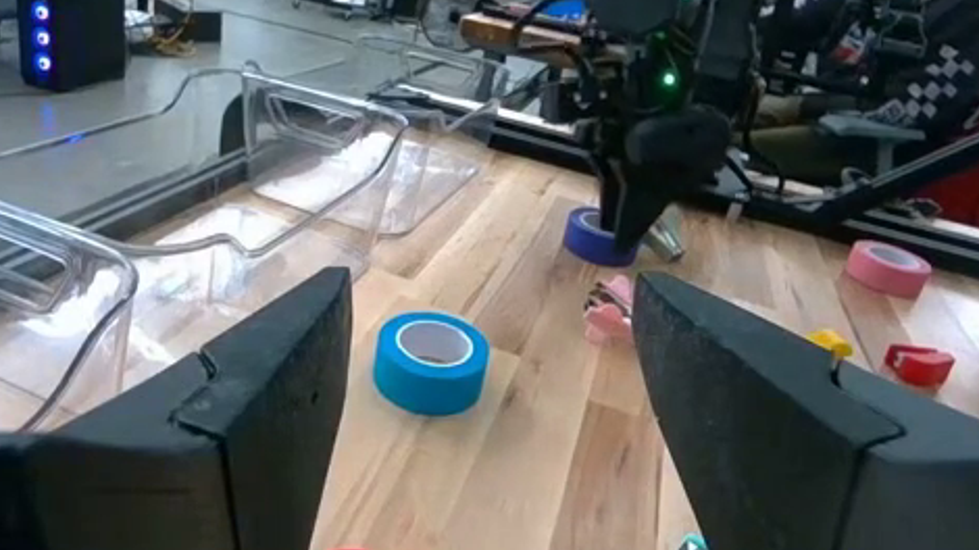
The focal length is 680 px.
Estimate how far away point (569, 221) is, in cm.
57.2
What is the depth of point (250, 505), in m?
0.065
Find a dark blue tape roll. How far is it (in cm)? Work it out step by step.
Position in the image: (590, 242)
Edges: (569, 217), (623, 266)
Size in the image = √((623 − 569)² + (266 − 217)²) = 73 px
Real size ≈ 5.9 cm
Distance = focal length × real size ÷ size in the image = 680 × 5.9 ÷ 73 = 55.0 cm
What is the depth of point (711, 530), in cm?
8.4
